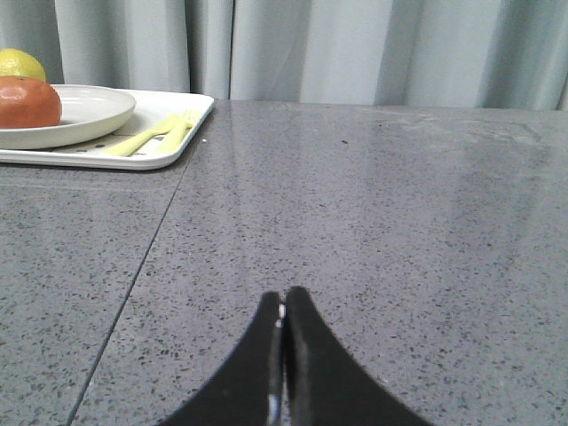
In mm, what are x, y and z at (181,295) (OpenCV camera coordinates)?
(-57, 53, 251)

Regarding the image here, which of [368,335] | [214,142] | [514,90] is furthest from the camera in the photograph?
[514,90]

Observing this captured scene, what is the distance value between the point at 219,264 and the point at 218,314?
4.8 centimetres

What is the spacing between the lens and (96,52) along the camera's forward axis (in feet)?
2.202

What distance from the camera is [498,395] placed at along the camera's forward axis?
0.653ft

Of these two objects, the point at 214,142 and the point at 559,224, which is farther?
the point at 214,142

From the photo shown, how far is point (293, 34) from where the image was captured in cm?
67.2

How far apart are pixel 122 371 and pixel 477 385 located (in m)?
0.164

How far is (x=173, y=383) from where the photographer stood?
0.644 feet

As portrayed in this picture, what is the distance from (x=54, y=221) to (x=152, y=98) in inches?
14.00

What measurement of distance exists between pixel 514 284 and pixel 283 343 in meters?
0.240

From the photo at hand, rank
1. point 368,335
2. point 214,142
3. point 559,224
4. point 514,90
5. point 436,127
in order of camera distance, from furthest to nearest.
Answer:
point 514,90 → point 436,127 → point 214,142 → point 559,224 → point 368,335

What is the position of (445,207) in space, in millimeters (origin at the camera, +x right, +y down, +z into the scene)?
(140, 4, 373)

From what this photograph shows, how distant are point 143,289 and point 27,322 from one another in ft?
0.191

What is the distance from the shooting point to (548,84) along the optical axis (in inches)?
27.65

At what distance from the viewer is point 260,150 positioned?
1.578ft

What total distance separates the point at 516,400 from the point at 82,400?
0.623 ft

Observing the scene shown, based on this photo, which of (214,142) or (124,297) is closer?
(124,297)

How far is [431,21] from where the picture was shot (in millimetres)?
665

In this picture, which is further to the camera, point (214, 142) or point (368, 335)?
point (214, 142)

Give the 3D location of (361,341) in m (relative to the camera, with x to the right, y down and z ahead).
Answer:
(0.041, 0.071, 0.225)

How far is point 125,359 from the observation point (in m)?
0.207

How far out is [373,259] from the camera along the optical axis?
0.294 metres
